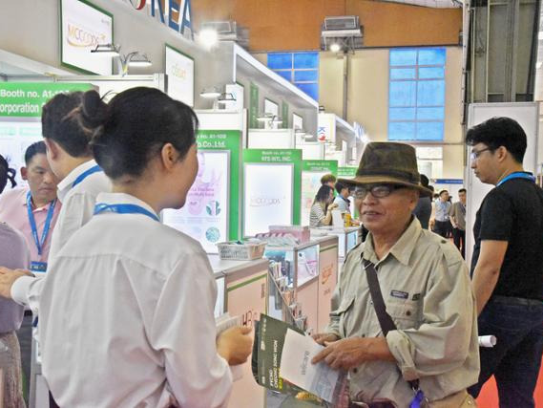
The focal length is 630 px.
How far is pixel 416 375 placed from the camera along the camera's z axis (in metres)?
1.75

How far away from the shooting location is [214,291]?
122cm

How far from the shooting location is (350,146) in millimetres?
21816

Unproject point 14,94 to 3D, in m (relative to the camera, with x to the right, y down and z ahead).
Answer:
(-1.52, -0.65, 3.71)

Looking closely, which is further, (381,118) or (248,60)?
(381,118)

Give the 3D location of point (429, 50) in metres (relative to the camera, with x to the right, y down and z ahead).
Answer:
(5.59, -5.42, 22.24)

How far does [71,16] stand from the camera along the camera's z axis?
7.44 m

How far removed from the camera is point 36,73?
717 cm

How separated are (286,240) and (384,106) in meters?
19.7

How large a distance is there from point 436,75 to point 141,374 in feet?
74.0

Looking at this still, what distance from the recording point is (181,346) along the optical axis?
1.14 meters

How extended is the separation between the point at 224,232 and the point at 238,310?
353 centimetres

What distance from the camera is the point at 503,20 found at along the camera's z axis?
250 inches

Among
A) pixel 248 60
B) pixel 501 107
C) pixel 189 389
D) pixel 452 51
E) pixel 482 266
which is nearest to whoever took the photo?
pixel 189 389

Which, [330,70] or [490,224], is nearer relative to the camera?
[490,224]

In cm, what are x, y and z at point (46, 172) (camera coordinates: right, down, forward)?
(-114, -16, 318)

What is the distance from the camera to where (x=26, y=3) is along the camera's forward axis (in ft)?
22.2

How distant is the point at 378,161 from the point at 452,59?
21.5 m

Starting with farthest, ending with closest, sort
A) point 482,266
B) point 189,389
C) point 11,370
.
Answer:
point 482,266 > point 11,370 > point 189,389

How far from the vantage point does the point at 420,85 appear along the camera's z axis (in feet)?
74.4

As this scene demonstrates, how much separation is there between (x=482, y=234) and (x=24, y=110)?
2679 mm

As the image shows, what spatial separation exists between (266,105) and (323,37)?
10.1 meters

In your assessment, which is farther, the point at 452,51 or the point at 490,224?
the point at 452,51
